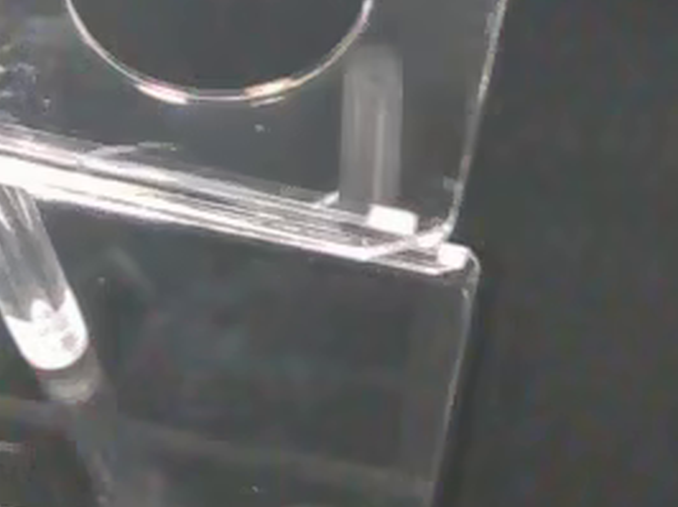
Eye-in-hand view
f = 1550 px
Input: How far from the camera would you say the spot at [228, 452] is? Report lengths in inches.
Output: About 15.5 in.
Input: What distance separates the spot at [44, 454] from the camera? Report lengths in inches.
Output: About 15.6 in.
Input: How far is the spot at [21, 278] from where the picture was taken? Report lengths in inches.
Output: About 15.7 in.
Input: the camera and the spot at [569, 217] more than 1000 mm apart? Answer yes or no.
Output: No.
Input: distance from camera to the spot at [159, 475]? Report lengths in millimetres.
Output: About 392 mm.
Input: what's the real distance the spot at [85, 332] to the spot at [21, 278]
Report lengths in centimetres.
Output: About 2.1 cm.
